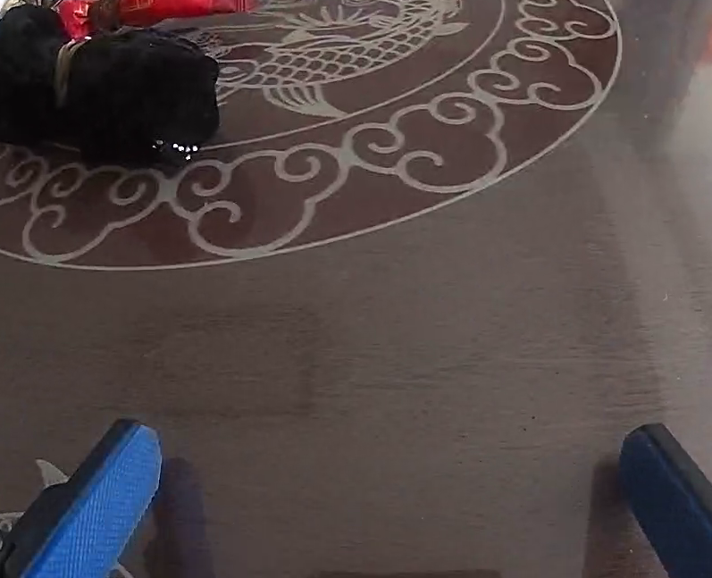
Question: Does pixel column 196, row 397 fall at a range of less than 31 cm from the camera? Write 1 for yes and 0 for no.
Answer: 1

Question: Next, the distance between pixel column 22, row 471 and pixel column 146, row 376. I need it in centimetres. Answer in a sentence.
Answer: The distance from pixel column 22, row 471 to pixel column 146, row 376 is 4.5 cm.

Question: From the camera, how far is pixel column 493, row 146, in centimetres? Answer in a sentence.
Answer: The z-distance from the camera to pixel column 493, row 146 is 17.2 cm.

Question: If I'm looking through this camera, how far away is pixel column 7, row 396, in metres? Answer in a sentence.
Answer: In camera coordinates, pixel column 7, row 396 has a depth of 0.133 m.

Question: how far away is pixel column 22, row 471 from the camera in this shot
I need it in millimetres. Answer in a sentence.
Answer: The camera is separated from pixel column 22, row 471 by 120 mm.

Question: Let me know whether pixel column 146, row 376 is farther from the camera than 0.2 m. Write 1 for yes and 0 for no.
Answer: 0

